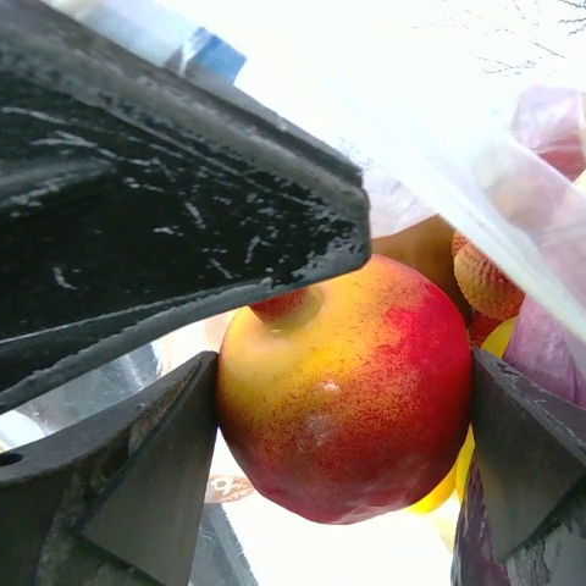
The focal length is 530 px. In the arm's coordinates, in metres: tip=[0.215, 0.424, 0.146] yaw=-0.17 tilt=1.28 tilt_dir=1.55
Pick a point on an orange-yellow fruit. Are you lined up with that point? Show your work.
Orange-yellow fruit: pixel (343, 390)
Where the gripper would land if lowered straight down: (344, 363)
Error right in the picture ≈ 0.017 m
Error up in the picture ≈ -0.014 m
Picture right, in the arm's axes = (cos(yaw), sin(yaw)) = (cos(-0.17), sin(-0.17)) = (0.986, -0.169)
Picture up, in the arm's axes = (-sin(yaw), cos(yaw)) = (0.169, 0.986)
Move = error right · picture right + error up · picture up = 0.017 · (0.986, -0.169) + (-0.014) · (0.169, 0.986) = (0.014, -0.017) m
Target = tip + move = (0.215, 0.424) + (0.014, -0.017) = (0.229, 0.407) m
Distance to move = √(0.014² + (-0.017)²) = 0.022 m
Lined up (within 0.02 m)? 0.022 ≥ 0.02, so no
